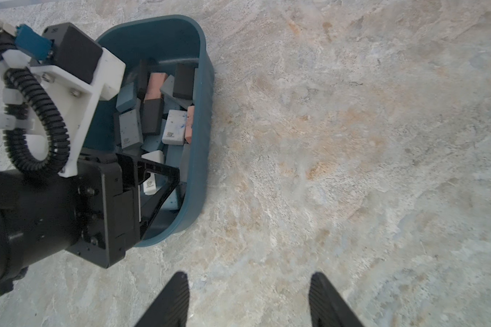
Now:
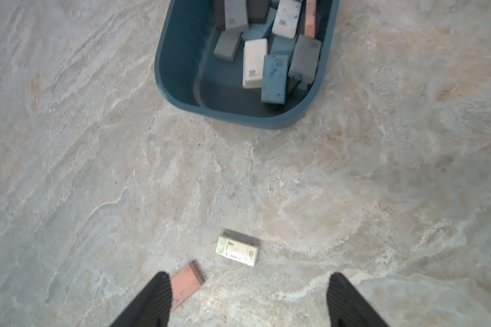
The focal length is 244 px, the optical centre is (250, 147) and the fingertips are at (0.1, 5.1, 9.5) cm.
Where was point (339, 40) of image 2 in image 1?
[224, 137]
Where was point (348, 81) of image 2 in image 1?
[236, 173]
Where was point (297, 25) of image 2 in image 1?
[184, 134]
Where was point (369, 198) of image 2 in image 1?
[267, 283]
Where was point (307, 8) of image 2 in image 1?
[187, 120]
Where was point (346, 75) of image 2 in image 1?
[234, 167]
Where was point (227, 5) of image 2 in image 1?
[122, 127]
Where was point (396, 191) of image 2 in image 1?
[288, 272]
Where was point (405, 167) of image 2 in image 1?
[292, 246]
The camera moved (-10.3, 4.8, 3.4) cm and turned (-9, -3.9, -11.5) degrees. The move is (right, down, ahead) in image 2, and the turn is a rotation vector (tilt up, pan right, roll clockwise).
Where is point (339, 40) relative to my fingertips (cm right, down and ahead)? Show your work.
In image 1: (224, 137)
Lens distortion: small
Without the rotation = (224, 137) rotated by (9, 3.9, 11.5) degrees = (247, 95)
Disparity in x = 247 - 339 = -92 px
Pixels from centre = 247 - 250 = -3 px
Depth = (focal length * move right - pixels from centre * move ahead) / disparity = (244 * (-10.3) - (-3) * 3.4) / (-92) = (-2513.2 - (-10.2)) / (-92) = -2503 / (-92) = 27.2 cm
Right of the camera ~ 10.0 cm
Down from the camera ~ -11.2 cm
From the fingertips = (right, down, depth) - fingertips = (10.0, -11.2, 27.2) - (0.1, 5.1, 9.5) = (9.9, -16.3, 17.7) cm
Between the fingers? no
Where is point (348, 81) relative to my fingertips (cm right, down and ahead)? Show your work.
In image 1: (236, 173)
Lens distortion: small
Without the rotation = (236, 173) rotated by (9, 3.9, 11.5) degrees = (252, 133)
Disparity in x = 252 - 348 = -96 px
Pixels from centre = 252 - 250 = 2 px
Depth = (focal length * move right - pixels from centre * move ahead) / disparity = (244 * (-10.3) - 2 * 3.4) / (-96) = (-2513.2 - 6.8) / (-96) = -2520 / (-96) = 26.2 cm
Right of the camera ~ 10.6 cm
Down from the camera ~ -6.7 cm
From the fingertips = (right, down, depth) - fingertips = (10.6, -6.7, 26.2) - (0.1, 5.1, 9.5) = (10.5, -11.8, 16.7) cm
Between the fingers? no
